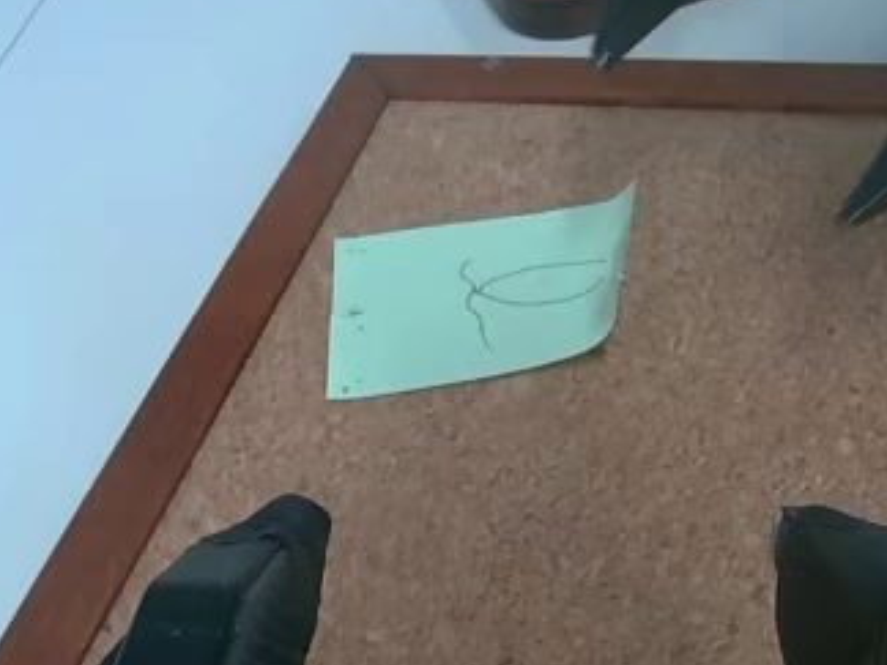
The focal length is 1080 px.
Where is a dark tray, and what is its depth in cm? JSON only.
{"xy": [543, 6], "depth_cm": 30.5}
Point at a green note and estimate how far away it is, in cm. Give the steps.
Pixel: (488, 296)
Endpoints: (333, 323), (623, 270)
Apparent size = √((623 - 333)² + (323 - 270)²) = 295 px
Physical size ≈ 6.5 cm
Distance from the camera = focal length · physical size / apparent size = 1080 · 6.5 / 295 = 23.8 cm
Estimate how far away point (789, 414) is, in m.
0.201
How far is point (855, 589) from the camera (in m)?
0.082
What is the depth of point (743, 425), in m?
0.201
